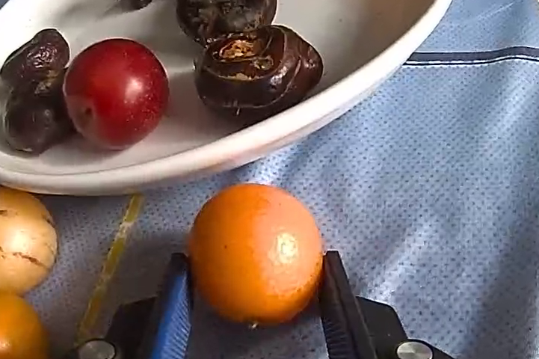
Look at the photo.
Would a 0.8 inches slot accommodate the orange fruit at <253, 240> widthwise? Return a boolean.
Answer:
False
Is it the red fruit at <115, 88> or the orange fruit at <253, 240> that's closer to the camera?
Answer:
orange fruit
